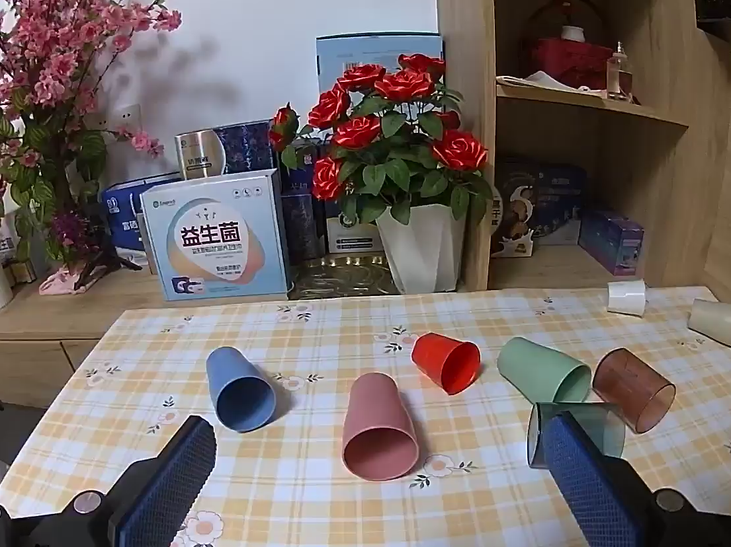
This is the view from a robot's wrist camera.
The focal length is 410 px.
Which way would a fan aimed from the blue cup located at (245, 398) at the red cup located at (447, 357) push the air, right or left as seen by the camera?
Right.
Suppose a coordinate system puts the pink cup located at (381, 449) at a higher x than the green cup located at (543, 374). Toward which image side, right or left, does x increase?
Left.
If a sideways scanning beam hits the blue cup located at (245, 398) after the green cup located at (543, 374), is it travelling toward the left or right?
Left.
